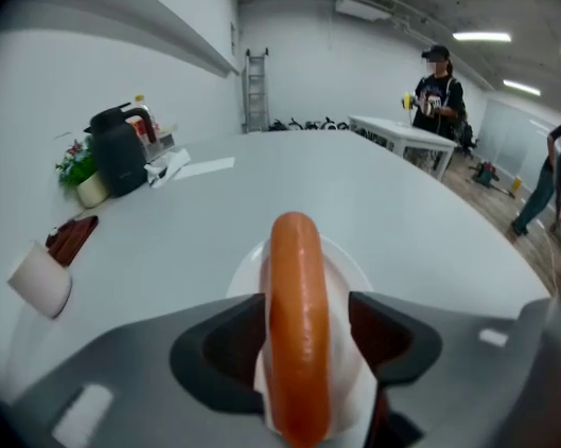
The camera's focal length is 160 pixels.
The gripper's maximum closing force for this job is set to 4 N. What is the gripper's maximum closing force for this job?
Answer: It's 4 N.
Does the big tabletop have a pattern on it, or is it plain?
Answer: The tabletop looks plain, with no obvious pattern.
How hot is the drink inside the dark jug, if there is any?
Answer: I can't tell from a photo whether the jug holds a drink or how hot it would be.
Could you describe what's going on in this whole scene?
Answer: A gripper is reaching over a long pale table, with an orange-brown sausage-shaped item and a white plate right in front of it. A dark jug, a small potted plant and a cup sit along the left side. In the background, a person in a cap stands by another white table, and a ladder leans near the wall.
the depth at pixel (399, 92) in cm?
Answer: 227.6
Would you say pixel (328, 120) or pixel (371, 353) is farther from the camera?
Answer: pixel (328, 120)
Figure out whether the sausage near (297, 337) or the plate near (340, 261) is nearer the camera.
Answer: sausage
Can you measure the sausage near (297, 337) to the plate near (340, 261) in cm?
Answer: 8.9
